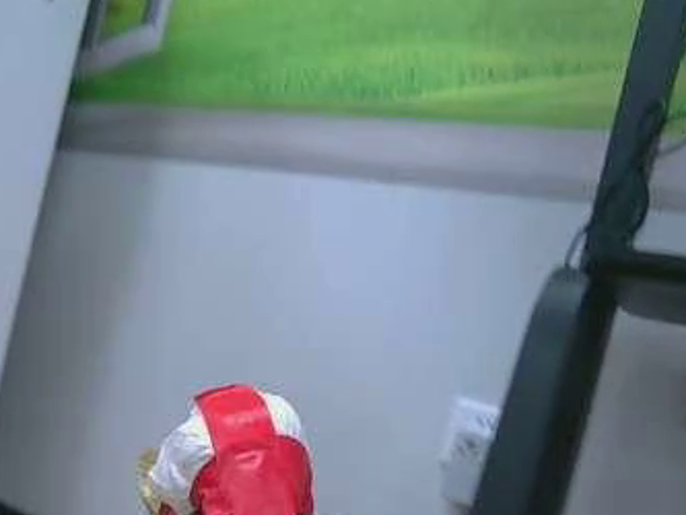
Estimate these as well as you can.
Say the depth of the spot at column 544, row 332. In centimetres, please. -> 73.8 cm
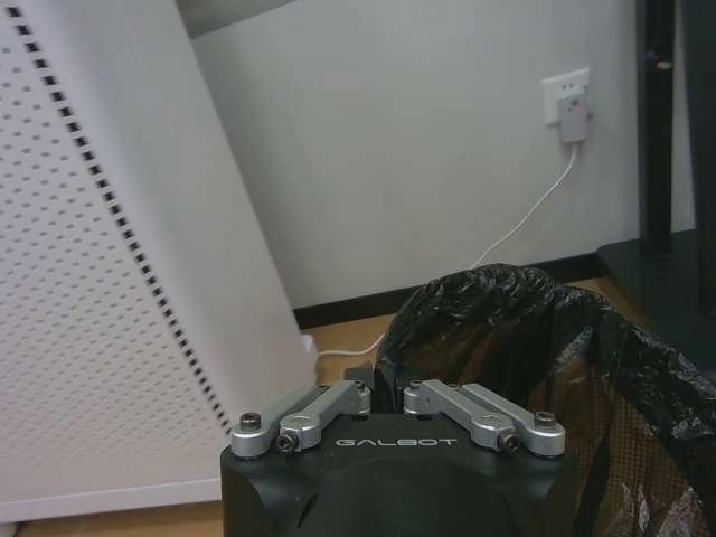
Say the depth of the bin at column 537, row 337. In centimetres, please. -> 30.0 cm
